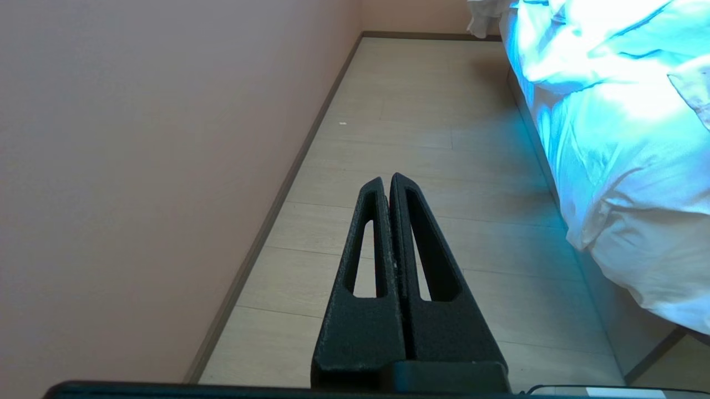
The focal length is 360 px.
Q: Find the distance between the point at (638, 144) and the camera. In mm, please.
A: around 460 mm
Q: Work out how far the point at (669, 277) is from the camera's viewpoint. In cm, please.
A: around 47.7 cm
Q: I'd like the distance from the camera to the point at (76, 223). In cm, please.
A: around 41.1 cm
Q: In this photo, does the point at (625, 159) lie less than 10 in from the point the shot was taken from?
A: no
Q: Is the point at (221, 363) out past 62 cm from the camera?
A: yes
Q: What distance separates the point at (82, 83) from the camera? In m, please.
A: around 0.392 m
